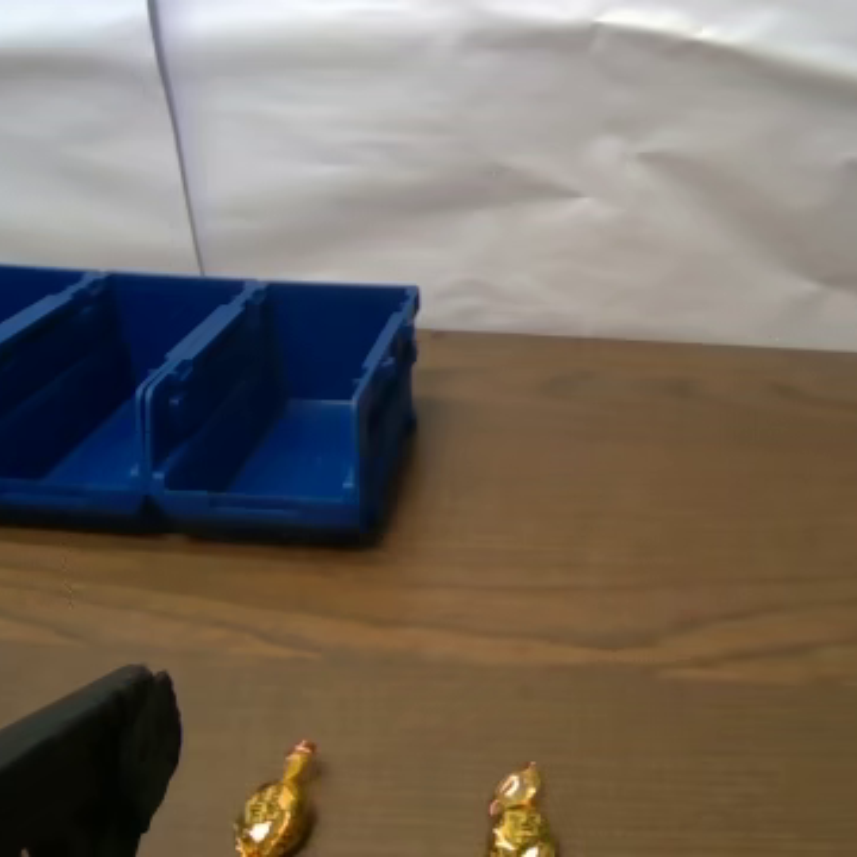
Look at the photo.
[request] How far across, left or right, is the blue three-compartment tray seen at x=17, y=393 from the jaws? No need to be exact.
[reply] left: 274 millimeters
[request] Tell me the along-axis distance from the gripper's tips to the blue three-compartment tray. No need to be exact.
[reply] 279 millimeters
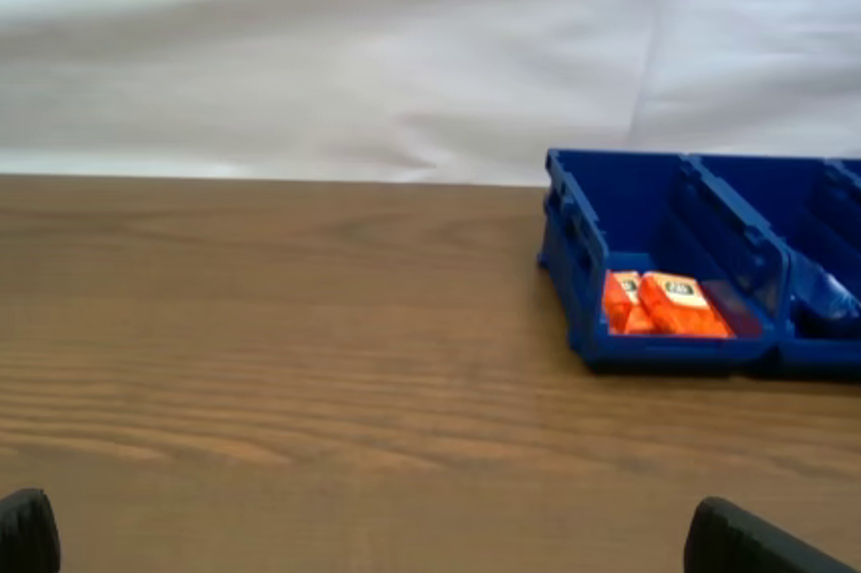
[request] How far across, left or right, is the blue three-compartment tray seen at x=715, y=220 from the jaws? No need to be exact.
[reply] right: 201 millimeters
[request] Tell me the along-axis distance from the gripper's tips to the blue three-compartment tray. No need to be exact.
[reply] 325 millimeters
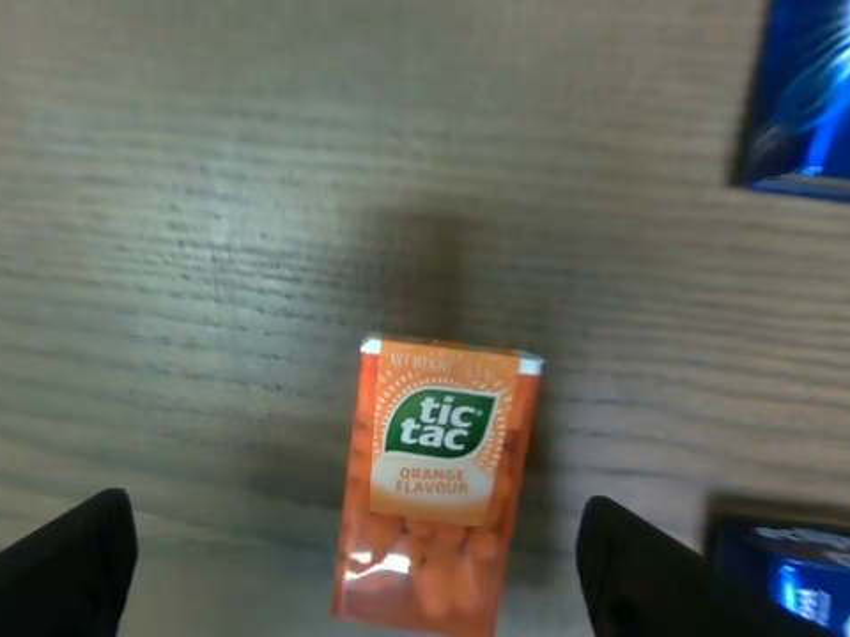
[request] How far across, left or right, is the blue pack seen at x=834, y=144 from the jaws? No need to be exact.
[reply] right: 91 millimeters
[request] Tell me the along-axis distance from the gripper's tips to the blue pack seen at x=834, y=144. No need to be exact.
[reply] 49 millimeters
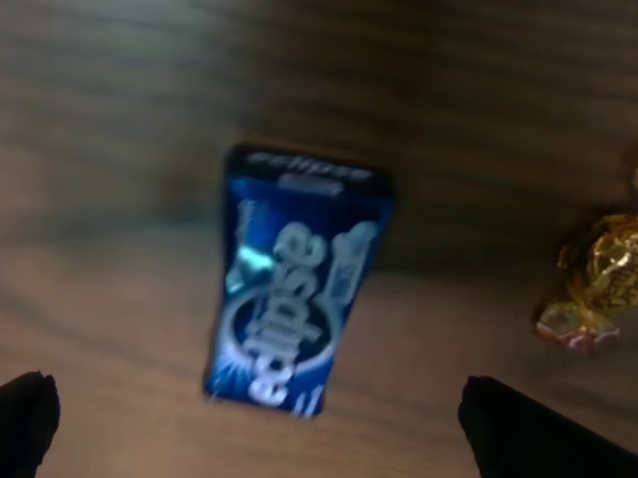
[request] How far across, left or right, is the gold foil-wrapped candy seen at x=621, y=264 from the jaws? No need to be exact.
[reply] right: 86 millimeters
[request] Tell me the along-axis distance from the gripper's tips to the gold foil-wrapped candy seen at x=621, y=264. No need to be exact.
[reply] 18 millimeters
